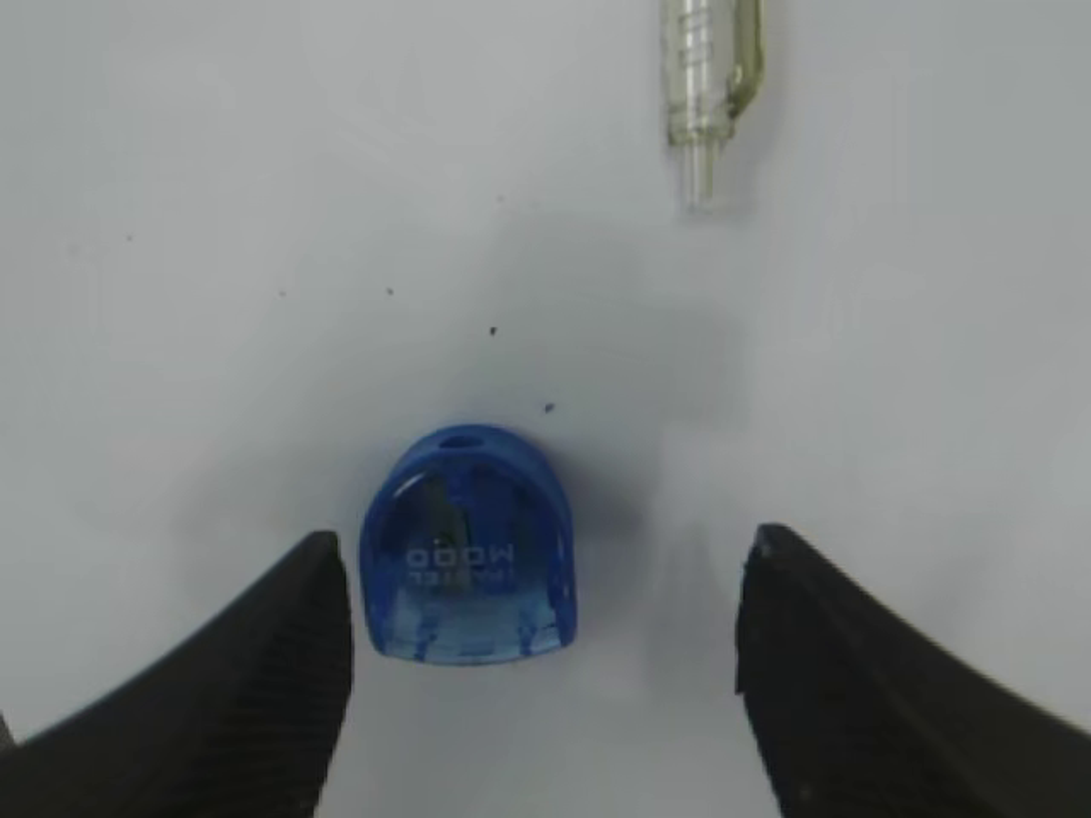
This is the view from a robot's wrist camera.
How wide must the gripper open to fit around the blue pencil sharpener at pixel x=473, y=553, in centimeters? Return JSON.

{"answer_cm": 3.6}

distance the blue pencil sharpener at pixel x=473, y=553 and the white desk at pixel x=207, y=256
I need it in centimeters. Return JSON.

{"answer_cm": 7.0}

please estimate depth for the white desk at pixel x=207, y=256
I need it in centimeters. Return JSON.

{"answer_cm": 14.9}

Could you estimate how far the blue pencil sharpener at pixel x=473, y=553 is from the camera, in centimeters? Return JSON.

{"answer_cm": 13.8}

